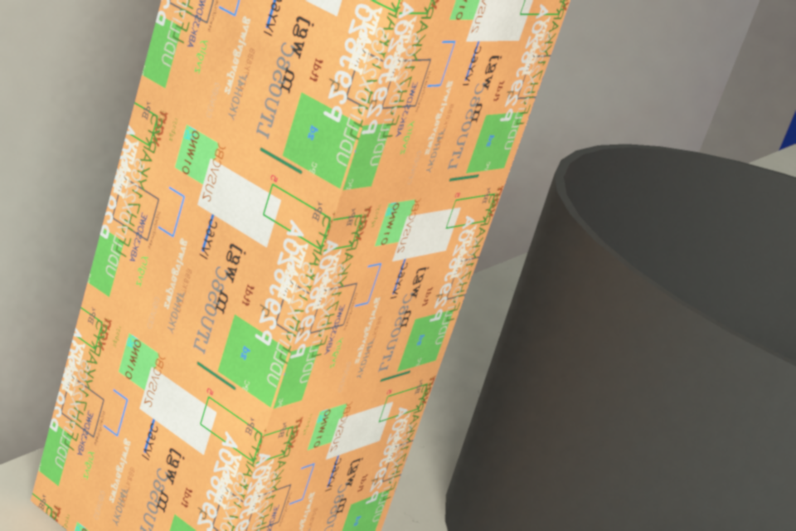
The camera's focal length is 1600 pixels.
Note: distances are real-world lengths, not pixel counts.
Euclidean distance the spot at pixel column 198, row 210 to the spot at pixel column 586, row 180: 173 mm
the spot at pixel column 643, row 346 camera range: 421 mm
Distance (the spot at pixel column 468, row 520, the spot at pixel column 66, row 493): 123 mm
